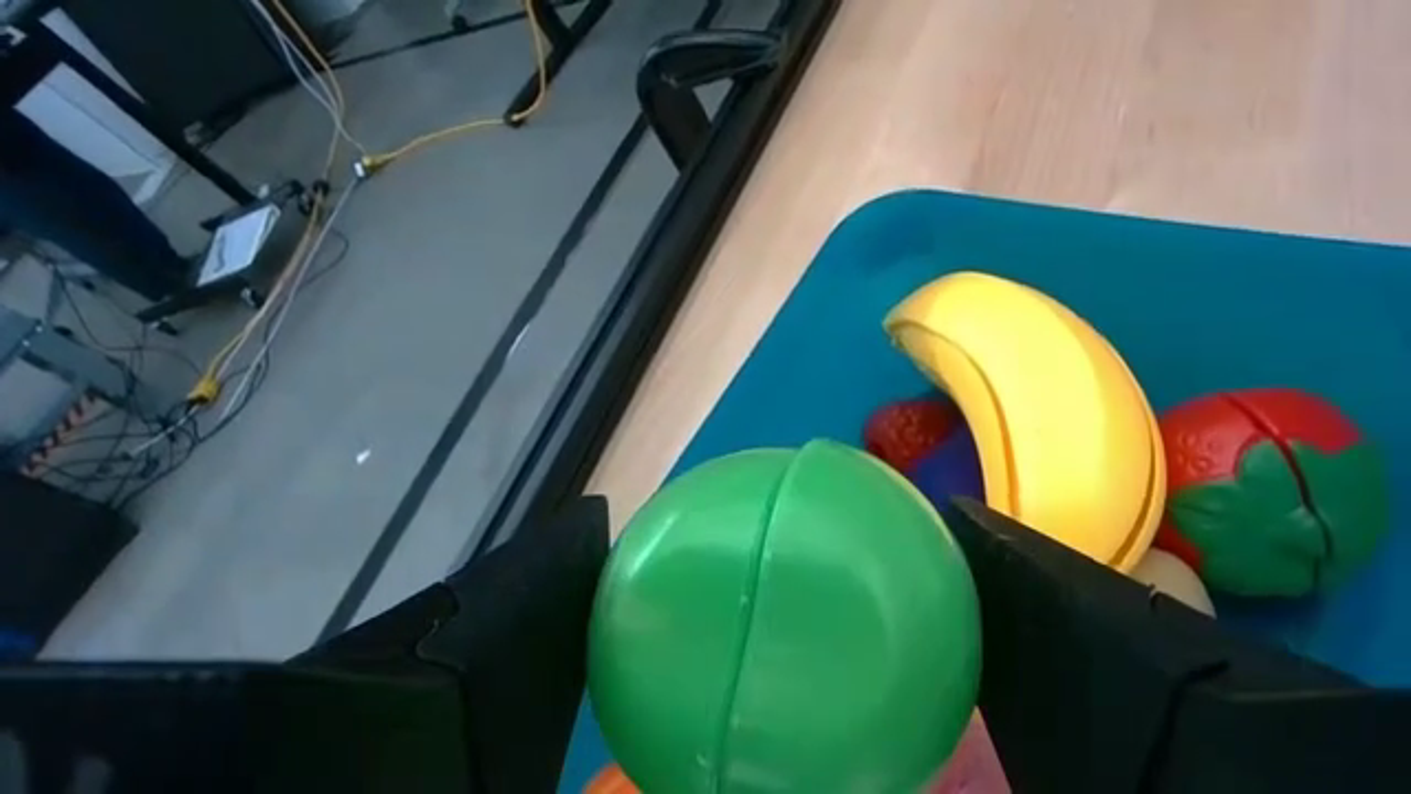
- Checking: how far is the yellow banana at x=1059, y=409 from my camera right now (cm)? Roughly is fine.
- It's about 14 centimeters away.
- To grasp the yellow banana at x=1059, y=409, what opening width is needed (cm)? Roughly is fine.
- 4 centimeters, roughly.
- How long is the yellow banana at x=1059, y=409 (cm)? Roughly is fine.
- I'd put the yellow banana at x=1059, y=409 at 7 centimeters.
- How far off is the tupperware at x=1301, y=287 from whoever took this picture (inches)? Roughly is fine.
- Depth: 5 inches.
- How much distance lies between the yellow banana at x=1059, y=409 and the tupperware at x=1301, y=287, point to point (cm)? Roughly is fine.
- Just about 5 centimeters.
